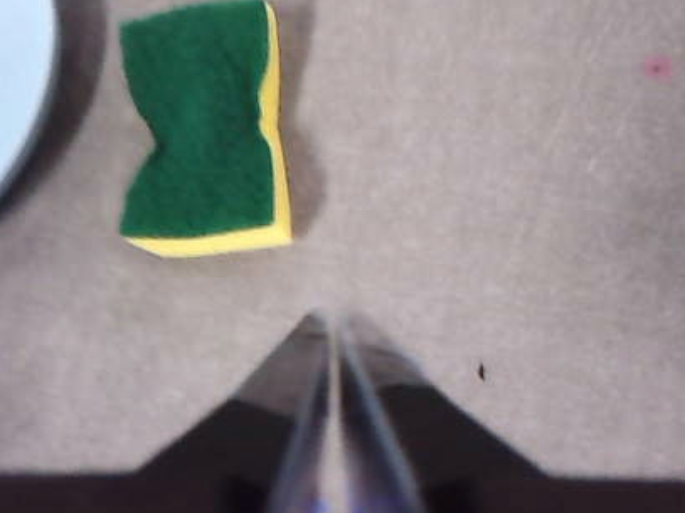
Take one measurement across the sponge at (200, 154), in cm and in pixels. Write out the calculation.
Physical span: about 10.2 cm
Opposite edges: (190, 6), (207, 255)
Span in pixels = sqrt((207 - 190)^2 + (255 - 6)^2) = 250 px
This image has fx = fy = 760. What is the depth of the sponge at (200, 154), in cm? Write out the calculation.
Distance from the camera = focal length * physical span / span in pixels = 760 * 10.2 / 250 = 31.0 cm
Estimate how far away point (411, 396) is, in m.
0.098
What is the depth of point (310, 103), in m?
0.328
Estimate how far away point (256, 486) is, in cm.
7.1
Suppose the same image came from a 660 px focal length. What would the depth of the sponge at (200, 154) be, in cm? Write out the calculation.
Distance from the camera = focal length * physical span / span in pixels = 660 * 10.2 / 250 = 26.9 cm
